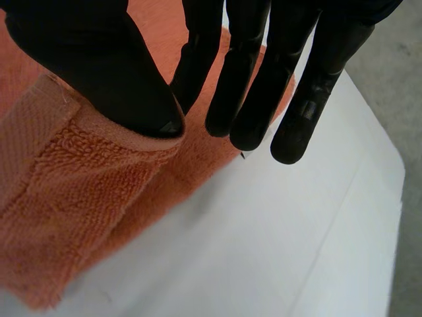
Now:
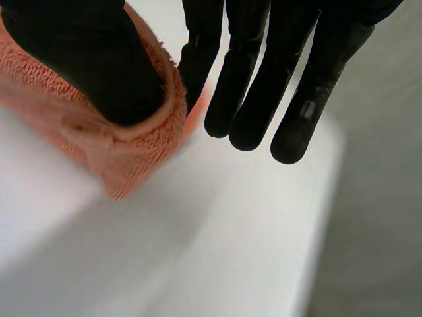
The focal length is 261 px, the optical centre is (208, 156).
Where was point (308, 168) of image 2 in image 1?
[373, 196]
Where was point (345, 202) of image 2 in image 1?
hidden
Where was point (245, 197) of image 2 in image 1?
[311, 225]
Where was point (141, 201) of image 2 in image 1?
[193, 213]
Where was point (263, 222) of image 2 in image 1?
[329, 261]
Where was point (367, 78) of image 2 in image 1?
out of view
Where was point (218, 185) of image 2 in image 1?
[283, 204]
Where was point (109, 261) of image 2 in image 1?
[144, 301]
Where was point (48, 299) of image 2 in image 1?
out of view
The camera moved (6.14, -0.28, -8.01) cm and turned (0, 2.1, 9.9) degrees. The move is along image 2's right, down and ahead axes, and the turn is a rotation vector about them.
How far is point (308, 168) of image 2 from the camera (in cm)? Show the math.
In image 1: (373, 196)
Lens distortion: small
Without the rotation = (373, 196) rotated by (0, -2.1, -9.9) degrees = (364, 168)
Parallax in x = 364 - 308 = 56 px
Pixels from centre = 364 - 208 = 156 px
Depth = (focal length * move right - pixels from centre * move ahead) / parallax = (261 * 6.14 - 156 * (-8.01)) / 56 = (1602.54 - (-1249.56)) / 56 = 2852.1 / 56 = 50.9 cm
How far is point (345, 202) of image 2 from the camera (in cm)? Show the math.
In image 1: hidden, so can't triangulate
Depth by eye: about 81.8 cm
